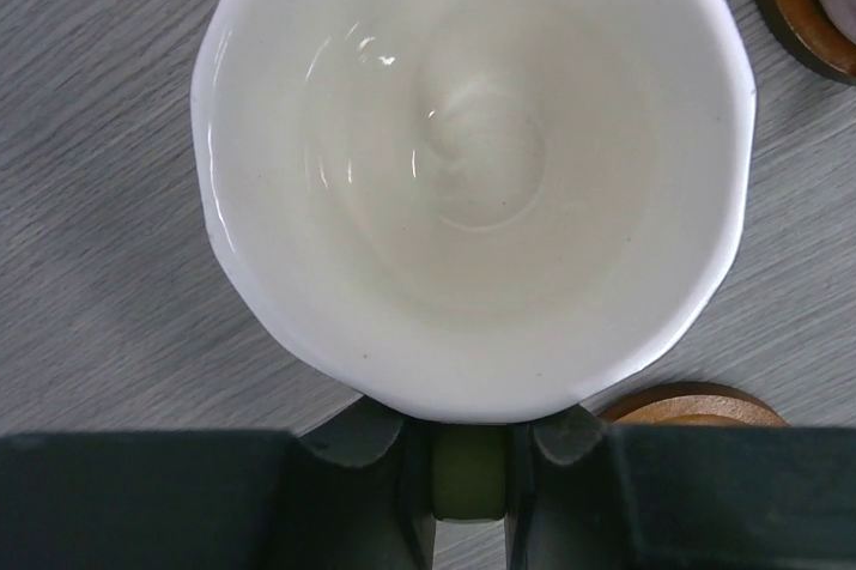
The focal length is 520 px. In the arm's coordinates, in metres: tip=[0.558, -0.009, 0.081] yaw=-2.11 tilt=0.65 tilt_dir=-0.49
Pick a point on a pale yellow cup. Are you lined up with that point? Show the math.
Pale yellow cup: at (472, 199)
Going straight down, the gripper lands at: (468, 347)
Offset right in the image ≈ 0.001 m
Offset up in the image ≈ 0.041 m
Image right, in the arm's axes = (cos(yaw), sin(yaw)) = (cos(-2.11), sin(-2.11)) = (-0.513, -0.858)
Image up, in the arm's axes = (-sin(yaw), cos(yaw)) = (0.858, -0.513)
Move = offset right × image right + offset up × image up = 0.001 × (-0.513, -0.858) + 0.041 × (0.858, -0.513) = (0.035, -0.022) m
Target = tip + move = (0.558, -0.009) + (0.035, -0.022) = (0.593, -0.031) m
Length of the move = √(0.035² + (-0.022)²) = 0.041 m
Lined up (within 0.02 m)? 0.041 ≥ 0.02, so no
